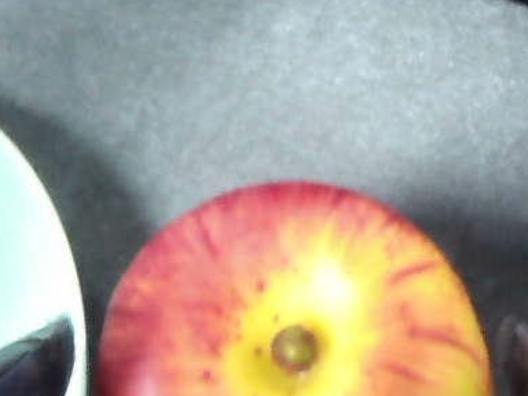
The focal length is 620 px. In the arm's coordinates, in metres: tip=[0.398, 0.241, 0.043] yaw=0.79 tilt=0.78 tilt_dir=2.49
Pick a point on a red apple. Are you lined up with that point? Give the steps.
Red apple: at (391, 300)
Where the gripper would land if lowered straight down: (290, 336)
Offset right in the picture: about 0.020 m
Offset up in the picture: about -0.004 m
Picture right, in the arm's axes = (cos(yaw), sin(yaw)) = (cos(0.79), sin(0.79)) = (0.704, 0.710)
Picture up, in the arm's axes = (-sin(yaw), cos(yaw)) = (-0.710, 0.704)
Move = offset right * picture right + offset up * picture up = 0.020 * (0.704, 0.710) + (-0.004) * (-0.710, 0.704) = (0.017, 0.011) m
Target = tip + move = (0.398, 0.241) + (0.017, 0.011) = (0.415, 0.252) m
Distance to move = sqrt(0.017^2 + 0.011^2) = 0.02025 m
Lined up (within 0.02 m)? 0.02025 >= 0.02, so no
